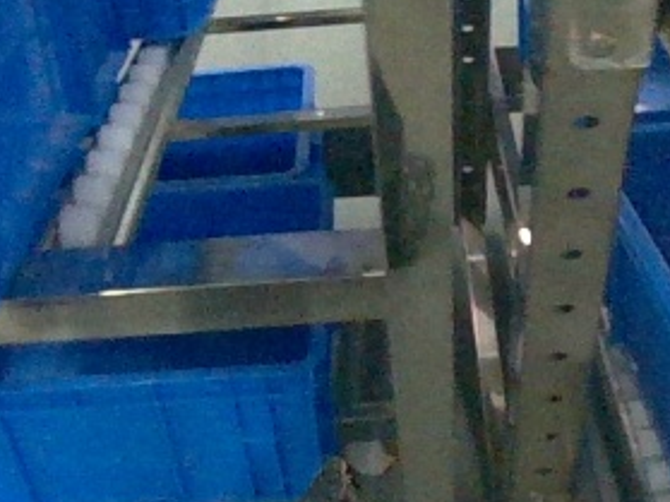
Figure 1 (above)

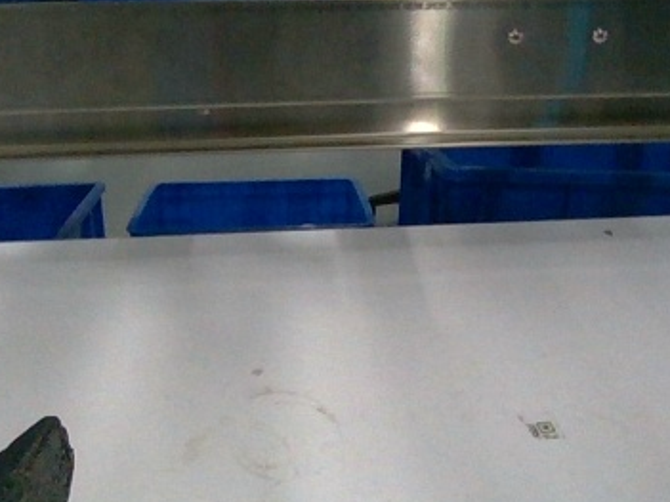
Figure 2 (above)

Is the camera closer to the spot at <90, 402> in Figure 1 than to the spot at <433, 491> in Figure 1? No
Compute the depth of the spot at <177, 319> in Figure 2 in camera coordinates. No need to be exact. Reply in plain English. The spot at <177, 319> in Figure 2 appears at a camera distance of 50 centimetres.
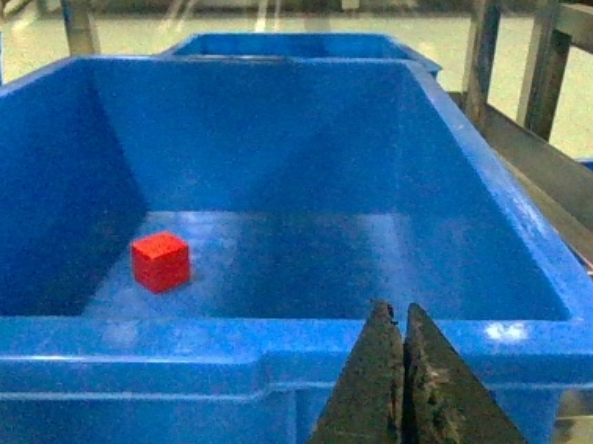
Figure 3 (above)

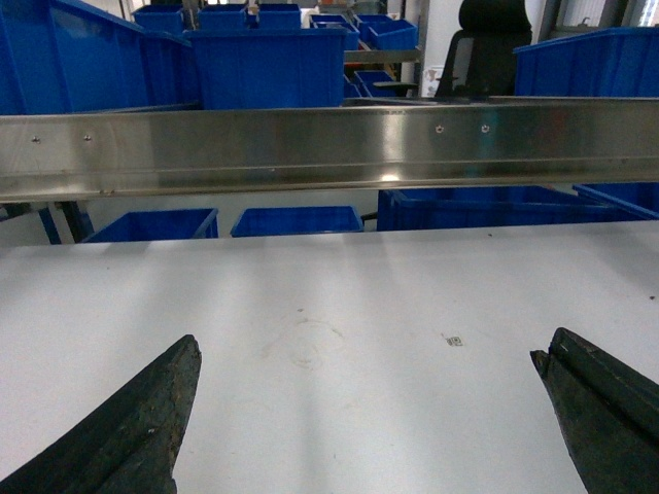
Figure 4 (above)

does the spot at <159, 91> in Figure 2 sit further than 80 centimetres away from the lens No
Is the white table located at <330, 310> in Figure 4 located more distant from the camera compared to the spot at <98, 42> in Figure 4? No
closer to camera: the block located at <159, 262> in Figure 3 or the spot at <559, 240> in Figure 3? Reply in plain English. Depth-wise, of the block located at <159, 262> in Figure 3 and the spot at <559, 240> in Figure 3, the nearer is the spot at <559, 240> in Figure 3.
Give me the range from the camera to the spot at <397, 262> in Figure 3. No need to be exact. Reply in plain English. The spot at <397, 262> in Figure 3 is at a depth of 59 centimetres.
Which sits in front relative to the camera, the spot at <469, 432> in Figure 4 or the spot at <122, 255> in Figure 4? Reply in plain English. Measured from the camera, the closer of the spot at <469, 432> in Figure 4 and the spot at <122, 255> in Figure 4 is the spot at <469, 432> in Figure 4.
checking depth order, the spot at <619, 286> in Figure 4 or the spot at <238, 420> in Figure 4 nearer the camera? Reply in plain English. In the comparison between the spot at <619, 286> in Figure 4 and the spot at <238, 420> in Figure 4, the closer to the camera is the spot at <238, 420> in Figure 4.
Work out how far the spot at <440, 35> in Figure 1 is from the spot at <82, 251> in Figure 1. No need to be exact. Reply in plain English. The direct distance between the spot at <440, 35> in Figure 1 and the spot at <82, 251> in Figure 1 works out to 26 centimetres.
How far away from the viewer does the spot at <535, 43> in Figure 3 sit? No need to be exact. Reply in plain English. Relative to the camera, the spot at <535, 43> in Figure 3 sits at a depth of 98 centimetres.
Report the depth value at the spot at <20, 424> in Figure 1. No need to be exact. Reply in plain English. From the lens, the spot at <20, 424> in Figure 1 is about 84 centimetres away.
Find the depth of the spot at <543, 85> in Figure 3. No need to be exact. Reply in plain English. The camera sees the spot at <543, 85> in Figure 3 at a depth of 100 centimetres.
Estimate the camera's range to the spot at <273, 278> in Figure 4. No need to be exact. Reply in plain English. In camera coordinates, the spot at <273, 278> in Figure 4 has a depth of 50 centimetres.
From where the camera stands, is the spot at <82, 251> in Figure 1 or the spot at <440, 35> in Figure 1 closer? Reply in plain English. Comparing the spot at <82, 251> in Figure 1 with the spot at <440, 35> in Figure 1, the nearer to the camera is the spot at <440, 35> in Figure 1.
